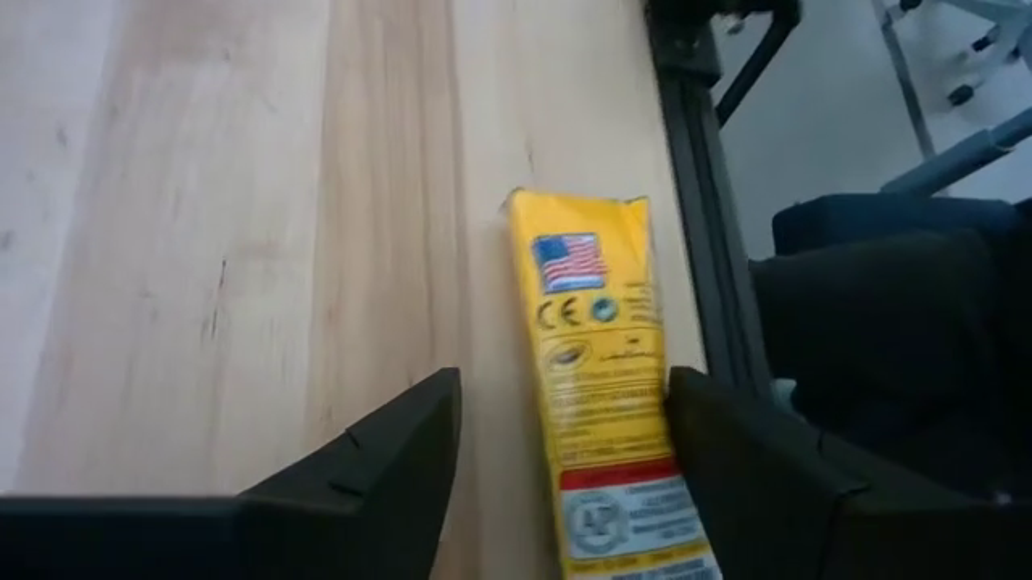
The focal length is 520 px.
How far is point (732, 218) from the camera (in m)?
0.151
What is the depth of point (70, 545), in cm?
3.5
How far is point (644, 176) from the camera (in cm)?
14.5
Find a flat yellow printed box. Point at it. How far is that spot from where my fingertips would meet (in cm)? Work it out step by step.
Where the fingertips would meet: at (568, 386), depth: about 11.0 cm
Flat yellow printed box: at (600, 401), depth: about 10.0 cm
Forward = object depth - fingertip depth = 10.0 - 11.0 = -1.0 cm
Right of the fingertips: about 0.5 cm
Down from the fingertips: about 0.1 cm
Straight-line distance = sqrt(forward^2 + right^2 + down^2) = sqrt((-1.0)^2 + 0.5^2 + 0.1^2) = 1.1 cm
